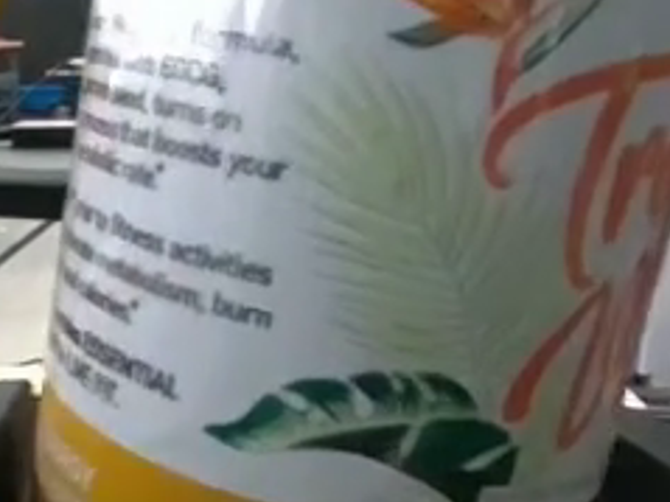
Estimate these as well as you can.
How far is pixel (242, 124) to pixel (581, 35)? Answer in centimeters. Reply in plain English. About 2.5 cm.
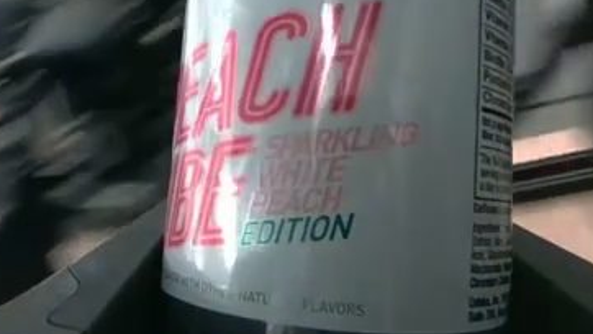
How far is pixel (228, 48) to pixel (348, 139)? Answer in centimeters. Reply in plain English. About 2.1 cm.
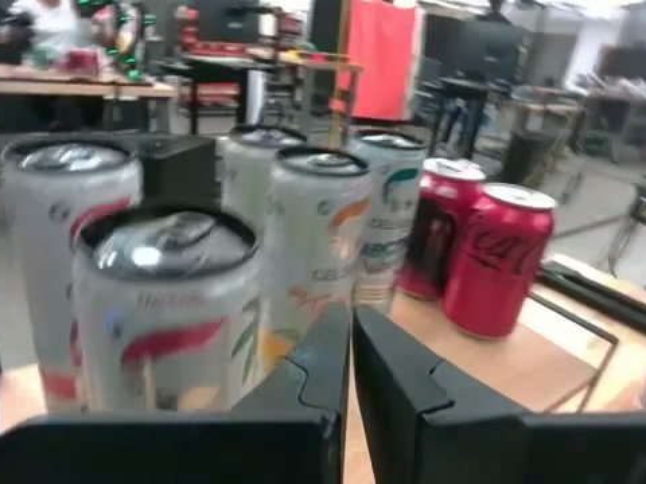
How far is pixel (473, 104) to pixel (635, 389)? Answer in centimeters. Reply in plain English. About 402.5 cm.
